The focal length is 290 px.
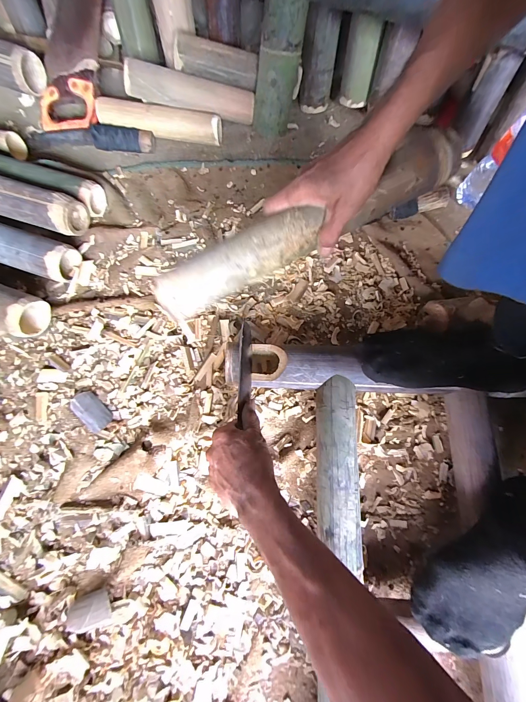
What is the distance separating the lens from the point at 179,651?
398 mm

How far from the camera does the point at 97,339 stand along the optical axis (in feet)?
1.703

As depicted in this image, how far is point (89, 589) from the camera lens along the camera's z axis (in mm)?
414

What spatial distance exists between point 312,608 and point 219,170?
72.4 centimetres

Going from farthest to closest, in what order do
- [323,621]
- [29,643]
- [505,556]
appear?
[29,643], [505,556], [323,621]

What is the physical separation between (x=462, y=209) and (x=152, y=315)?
2.233ft

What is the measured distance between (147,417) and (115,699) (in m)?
0.367

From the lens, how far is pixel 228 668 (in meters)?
0.397

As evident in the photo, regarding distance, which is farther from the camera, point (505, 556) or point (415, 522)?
point (415, 522)

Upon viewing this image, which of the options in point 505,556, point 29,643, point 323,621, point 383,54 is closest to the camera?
point 323,621

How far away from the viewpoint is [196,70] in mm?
568

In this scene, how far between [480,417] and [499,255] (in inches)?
11.29

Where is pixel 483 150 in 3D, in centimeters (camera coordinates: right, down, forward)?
(46.9, -42.8, 60.8)

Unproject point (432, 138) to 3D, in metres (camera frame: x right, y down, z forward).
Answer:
(0.203, -0.256, 0.343)

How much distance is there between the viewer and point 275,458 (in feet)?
1.526

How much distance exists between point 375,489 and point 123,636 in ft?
1.393

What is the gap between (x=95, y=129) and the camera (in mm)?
597

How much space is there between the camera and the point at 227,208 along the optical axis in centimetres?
59.4

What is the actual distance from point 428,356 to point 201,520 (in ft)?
1.386

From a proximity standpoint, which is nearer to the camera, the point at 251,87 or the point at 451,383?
the point at 451,383

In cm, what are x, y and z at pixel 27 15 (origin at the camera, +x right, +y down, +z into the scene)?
(-51.2, -72.8, 62.0)

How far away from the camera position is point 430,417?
19.41 inches

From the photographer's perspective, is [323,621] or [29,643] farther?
[29,643]
